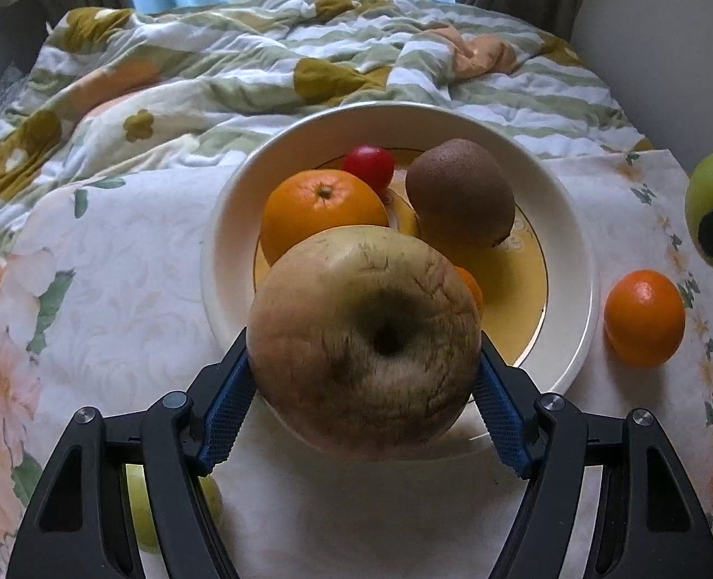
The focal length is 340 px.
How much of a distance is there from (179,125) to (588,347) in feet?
2.057

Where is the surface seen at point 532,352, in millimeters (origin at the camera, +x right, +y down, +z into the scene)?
(87, 33, 150)

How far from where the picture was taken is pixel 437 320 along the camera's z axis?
3.43 inches

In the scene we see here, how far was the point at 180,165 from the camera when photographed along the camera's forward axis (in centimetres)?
45.3

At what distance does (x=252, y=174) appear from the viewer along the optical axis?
0.170 meters

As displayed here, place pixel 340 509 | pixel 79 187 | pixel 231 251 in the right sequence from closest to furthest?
pixel 340 509 < pixel 231 251 < pixel 79 187

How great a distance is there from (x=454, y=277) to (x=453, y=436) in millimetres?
66

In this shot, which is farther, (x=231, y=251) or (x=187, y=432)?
(x=231, y=251)

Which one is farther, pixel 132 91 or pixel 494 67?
pixel 494 67

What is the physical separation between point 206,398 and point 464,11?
3.806 ft

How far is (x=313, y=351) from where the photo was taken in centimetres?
7.9

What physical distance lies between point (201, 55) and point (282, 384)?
0.781 metres

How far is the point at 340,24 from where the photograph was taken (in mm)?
668

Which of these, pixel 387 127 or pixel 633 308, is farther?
pixel 387 127

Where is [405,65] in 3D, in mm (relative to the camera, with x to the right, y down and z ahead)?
(84, -382, 485)

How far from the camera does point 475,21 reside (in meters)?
0.705

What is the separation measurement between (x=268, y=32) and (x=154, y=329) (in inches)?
31.71

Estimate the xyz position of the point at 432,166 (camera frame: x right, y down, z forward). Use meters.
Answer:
(0.038, -0.060, 0.156)

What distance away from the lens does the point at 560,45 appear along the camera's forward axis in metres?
0.666

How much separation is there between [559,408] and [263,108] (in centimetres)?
59.2

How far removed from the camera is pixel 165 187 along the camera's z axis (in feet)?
0.686

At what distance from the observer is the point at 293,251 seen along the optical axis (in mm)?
93

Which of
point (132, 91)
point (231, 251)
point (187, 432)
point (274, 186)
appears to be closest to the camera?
point (187, 432)
